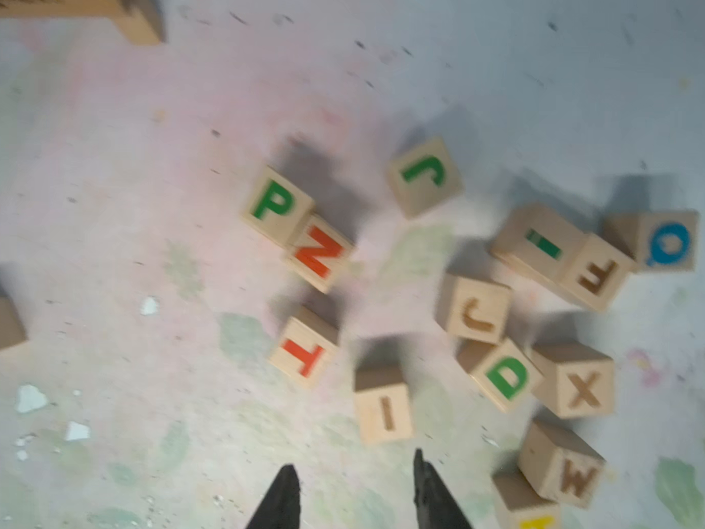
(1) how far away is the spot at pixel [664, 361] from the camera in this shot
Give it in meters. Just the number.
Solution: 0.215
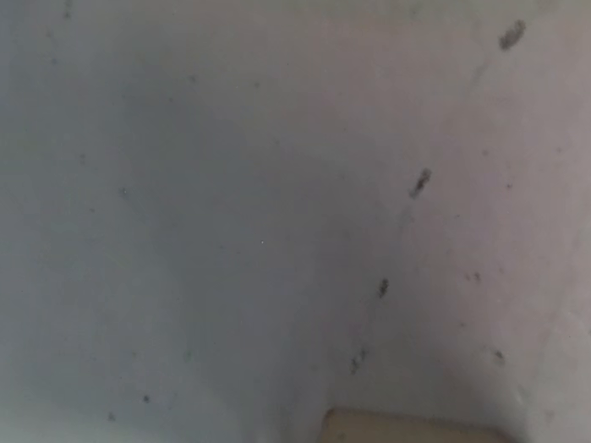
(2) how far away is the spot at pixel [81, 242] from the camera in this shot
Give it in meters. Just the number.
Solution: 0.099
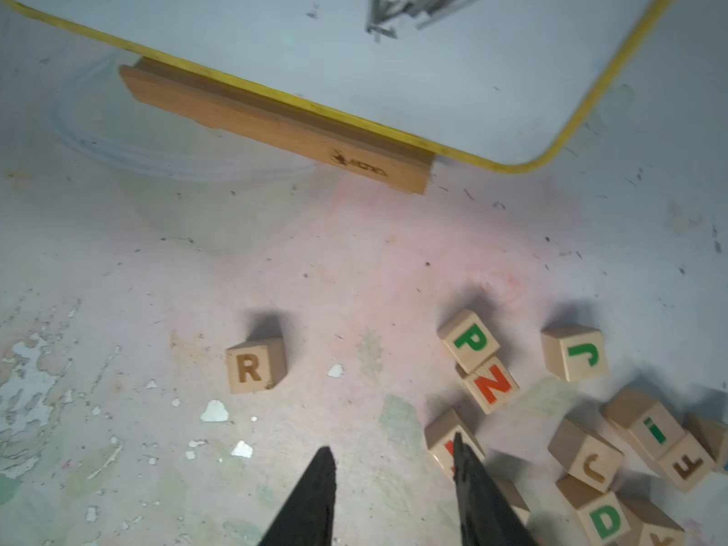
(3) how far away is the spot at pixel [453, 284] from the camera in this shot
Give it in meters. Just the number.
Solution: 0.237
